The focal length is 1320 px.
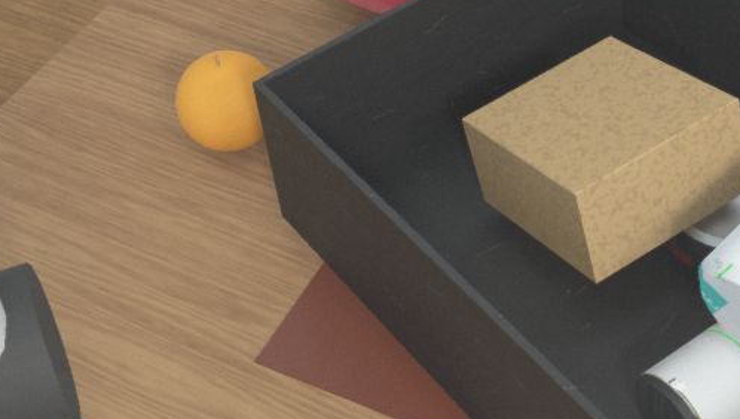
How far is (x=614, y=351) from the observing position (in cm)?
77.4

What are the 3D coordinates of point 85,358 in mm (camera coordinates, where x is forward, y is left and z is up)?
(816, 177, -93)

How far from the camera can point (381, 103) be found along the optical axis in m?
0.86

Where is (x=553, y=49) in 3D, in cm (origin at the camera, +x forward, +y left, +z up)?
(93.9, -13.1, 11.4)

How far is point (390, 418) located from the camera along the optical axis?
0.76 meters

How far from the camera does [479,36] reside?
88.2cm

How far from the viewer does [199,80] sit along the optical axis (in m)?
0.89

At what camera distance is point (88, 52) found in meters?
1.02

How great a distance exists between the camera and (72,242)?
0.88 m

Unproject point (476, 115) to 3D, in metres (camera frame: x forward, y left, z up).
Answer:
(0.809, -0.065, 0.058)

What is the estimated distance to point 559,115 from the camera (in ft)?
2.57

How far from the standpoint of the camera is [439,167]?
2.921 feet
